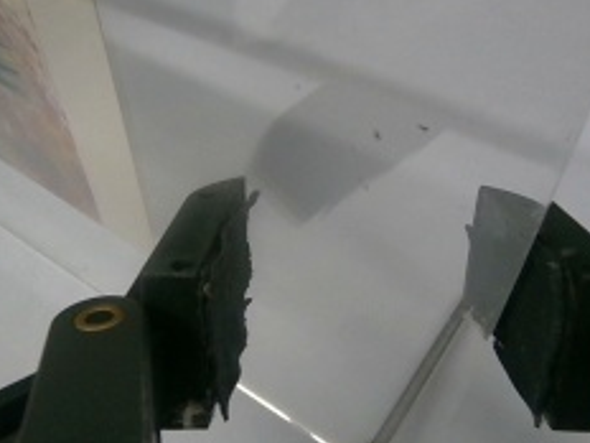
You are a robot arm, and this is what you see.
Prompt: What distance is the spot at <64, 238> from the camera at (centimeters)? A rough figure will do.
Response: 23 cm

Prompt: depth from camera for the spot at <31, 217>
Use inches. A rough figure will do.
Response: 9 in

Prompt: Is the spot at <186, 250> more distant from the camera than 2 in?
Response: yes

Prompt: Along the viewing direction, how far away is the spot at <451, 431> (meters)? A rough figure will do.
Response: 0.17 m

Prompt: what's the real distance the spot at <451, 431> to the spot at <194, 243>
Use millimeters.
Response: 125 mm

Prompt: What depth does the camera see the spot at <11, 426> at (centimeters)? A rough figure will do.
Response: 7 cm

